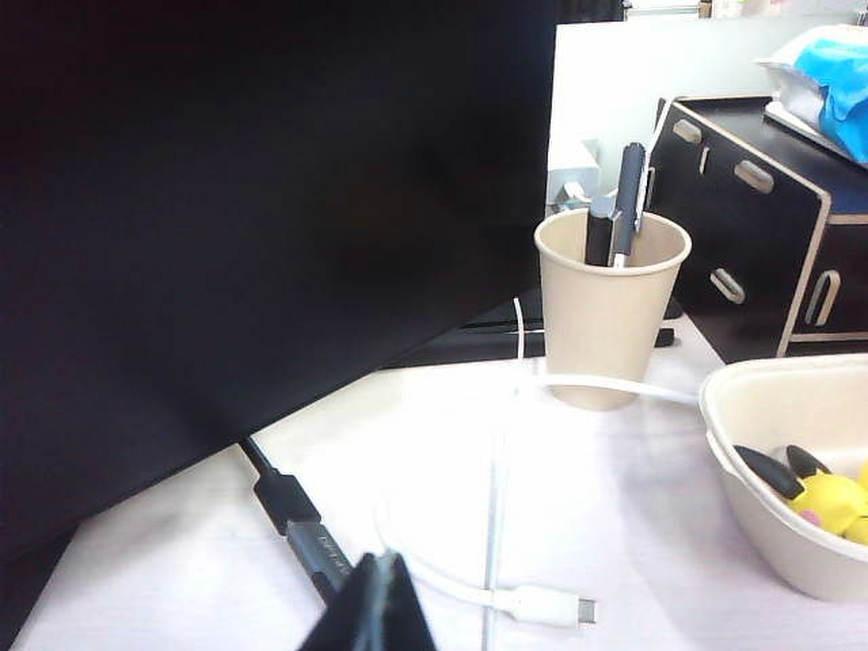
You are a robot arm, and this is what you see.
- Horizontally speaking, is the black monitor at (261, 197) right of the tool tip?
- no
